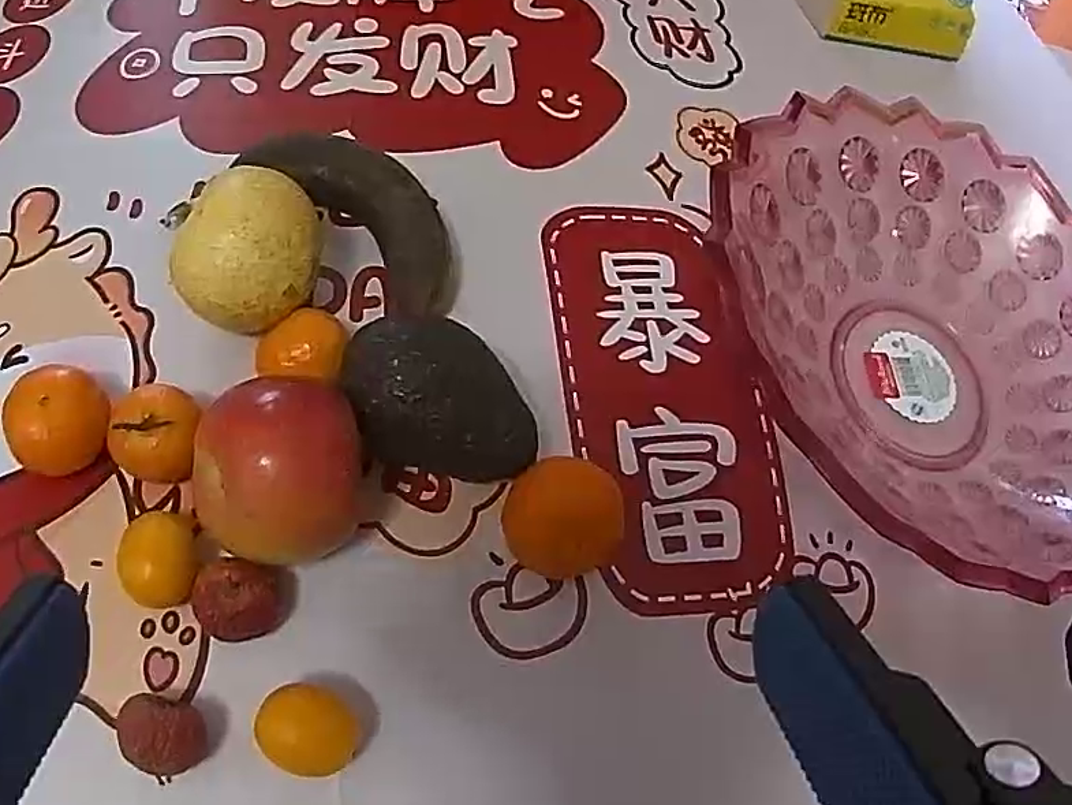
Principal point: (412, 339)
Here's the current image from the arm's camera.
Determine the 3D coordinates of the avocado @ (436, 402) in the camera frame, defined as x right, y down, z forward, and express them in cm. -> 0.8, 1.8, 30.5
